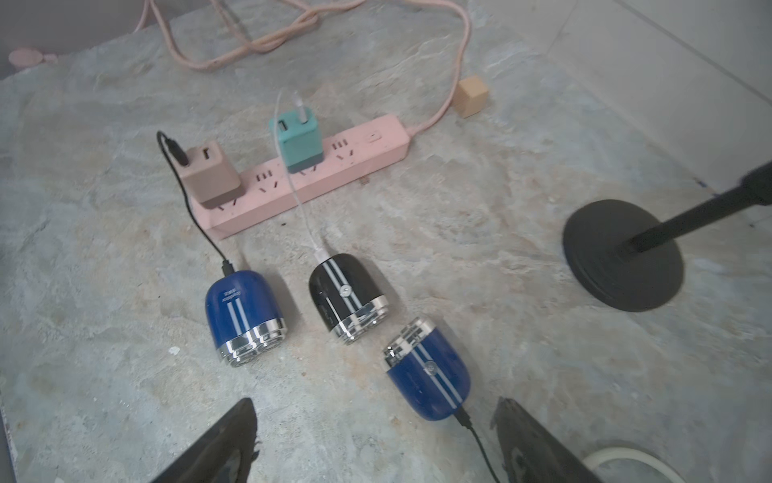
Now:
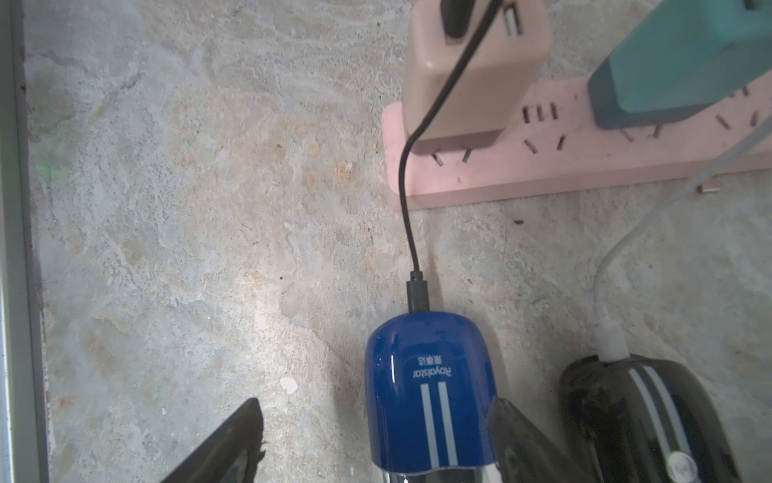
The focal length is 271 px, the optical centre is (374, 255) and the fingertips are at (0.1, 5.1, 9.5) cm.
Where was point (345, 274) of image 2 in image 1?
[196, 281]
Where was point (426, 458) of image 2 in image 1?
[234, 332]
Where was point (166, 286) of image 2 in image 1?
[85, 328]
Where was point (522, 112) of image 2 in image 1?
[256, 177]
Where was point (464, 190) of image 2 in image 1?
[237, 217]
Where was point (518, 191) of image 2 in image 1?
[272, 210]
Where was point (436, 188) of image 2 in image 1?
[222, 220]
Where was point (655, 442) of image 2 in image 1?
[333, 286]
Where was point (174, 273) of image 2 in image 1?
[89, 319]
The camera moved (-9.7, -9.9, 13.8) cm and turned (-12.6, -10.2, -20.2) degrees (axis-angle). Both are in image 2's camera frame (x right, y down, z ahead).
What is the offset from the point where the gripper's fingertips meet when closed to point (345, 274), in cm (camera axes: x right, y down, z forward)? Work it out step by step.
Match in image 1: (196, 281)
Lens distortion: small
Without the rotation = (196, 281) rotated by (12.6, 10.2, 20.2) degrees = (266, 172)
Disparity in y = 172 - 274 = -102 px
Pixels from centre = 172 - 255 = -83 px
Depth = (focal length * move down - pixels from centre * move ahead) / disparity = (271 * (-9.9) - (-83) * 13.8) / (-102) = (-2682.9 - (-1145.4)) / (-102) = -1537.5 / (-102) = 15.1 cm
Right of the camera = (x - centre x) * depth / focal length = (345 - 374) * 15.1 / 271 = -1.6 cm
Down from the camera = (y - centre y) * depth / focal length = (274 - 255) * 15.1 / 271 = 1.1 cm
From the fingertips = (right, down, depth) - fingertips = (-1.6, 1.1, 15.1) - (0.1, 5.1, 9.5) = (-1.7, -4.0, 5.6) cm
Between the fingers? no
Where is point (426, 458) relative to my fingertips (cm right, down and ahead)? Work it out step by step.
Match in image 1: (234, 332)
Lens distortion: small
Without the rotation = (234, 332) rotated by (12.6, 10.2, 20.2) degrees = (286, 228)
Disparity in y = 228 - 458 = -230 px
Pixels from centre = 228 - 255 = -27 px
Depth = (focal length * move down - pixels from centre * move ahead) / disparity = (271 * (-9.9) - (-27) * 13.8) / (-230) = (-2682.9 - (-372.6)) / (-230) = -2310.3 / (-230) = 10.0 cm
Right of the camera ≈ 2.0 cm
Down from the camera ≈ 7.0 cm
From the fingertips = (right, down, depth) - fingertips = (2.0, 7.0, 10.0) - (0.1, 5.1, 9.5) = (1.9, 1.9, 0.5) cm
Between the fingers? no
